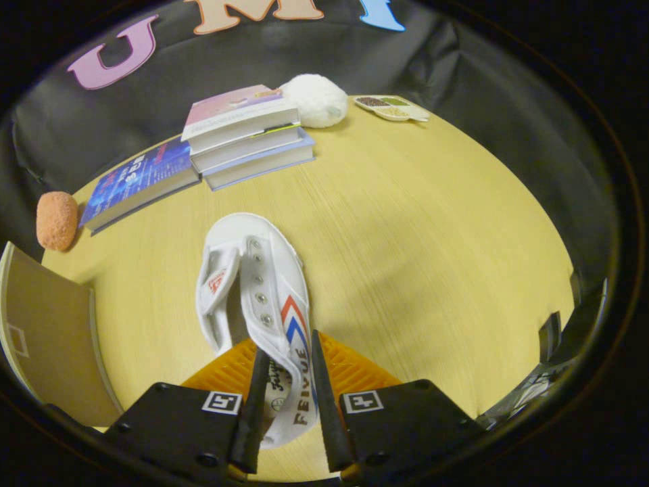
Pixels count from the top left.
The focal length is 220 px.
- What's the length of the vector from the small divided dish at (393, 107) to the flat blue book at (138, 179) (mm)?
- about 588 millimeters
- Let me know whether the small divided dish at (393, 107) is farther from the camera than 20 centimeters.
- yes
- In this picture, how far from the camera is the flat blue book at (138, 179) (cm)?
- about 26.3 centimeters
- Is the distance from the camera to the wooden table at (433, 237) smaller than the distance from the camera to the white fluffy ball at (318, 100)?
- yes
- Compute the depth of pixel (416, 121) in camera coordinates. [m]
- about 0.432 meters
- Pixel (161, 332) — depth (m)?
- about 0.174 meters
